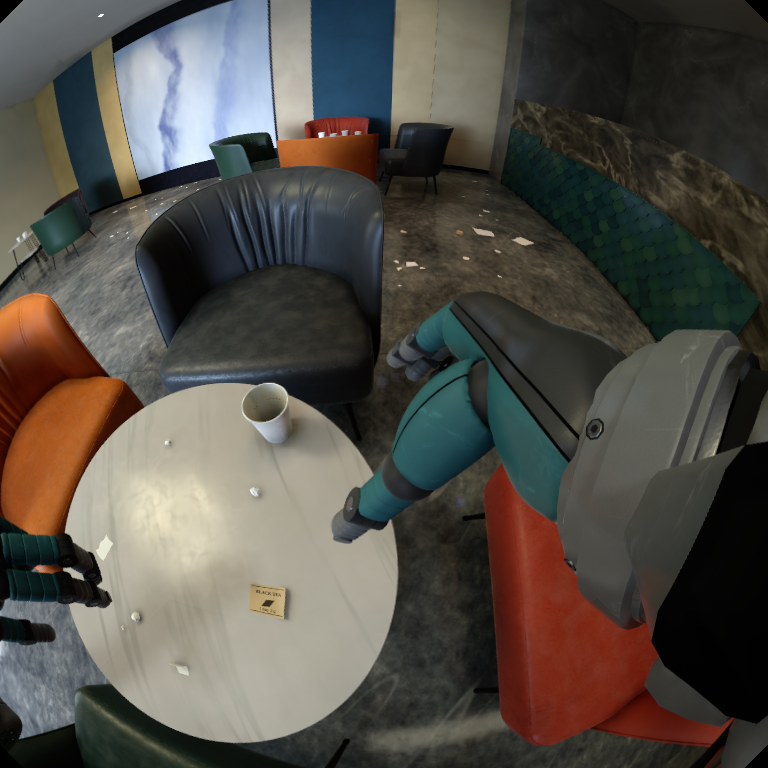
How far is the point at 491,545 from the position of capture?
636 millimetres

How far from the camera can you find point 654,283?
57.90 inches

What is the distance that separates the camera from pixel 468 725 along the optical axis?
1.631 ft

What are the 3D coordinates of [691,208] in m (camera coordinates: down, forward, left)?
(-1.024, 1.013, -1.795)

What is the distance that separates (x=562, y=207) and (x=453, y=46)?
2653mm

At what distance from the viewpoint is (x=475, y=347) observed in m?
0.097

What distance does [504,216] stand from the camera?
99.82 inches

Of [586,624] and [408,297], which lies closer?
[586,624]

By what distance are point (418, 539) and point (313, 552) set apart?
1.981 feet

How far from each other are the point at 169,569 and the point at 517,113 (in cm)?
449.0

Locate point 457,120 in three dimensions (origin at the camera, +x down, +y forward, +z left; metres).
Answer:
(-3.479, 3.100, -0.970)

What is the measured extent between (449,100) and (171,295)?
4.246 metres

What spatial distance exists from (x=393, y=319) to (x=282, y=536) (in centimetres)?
124.9

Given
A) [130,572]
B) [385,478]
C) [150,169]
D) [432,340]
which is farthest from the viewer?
[150,169]

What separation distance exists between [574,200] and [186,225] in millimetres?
2873

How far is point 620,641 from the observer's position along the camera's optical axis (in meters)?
0.346

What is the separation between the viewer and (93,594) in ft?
0.345

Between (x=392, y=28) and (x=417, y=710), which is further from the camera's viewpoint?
(x=392, y=28)

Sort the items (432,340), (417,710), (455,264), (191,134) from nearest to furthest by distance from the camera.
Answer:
(432,340) → (417,710) → (455,264) → (191,134)

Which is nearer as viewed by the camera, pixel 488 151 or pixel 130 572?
pixel 130 572

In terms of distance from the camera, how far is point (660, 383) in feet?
0.118

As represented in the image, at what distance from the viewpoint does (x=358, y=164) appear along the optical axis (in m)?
1.742

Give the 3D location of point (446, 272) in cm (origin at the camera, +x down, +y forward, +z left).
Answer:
(-66.8, 180.0, -37.5)
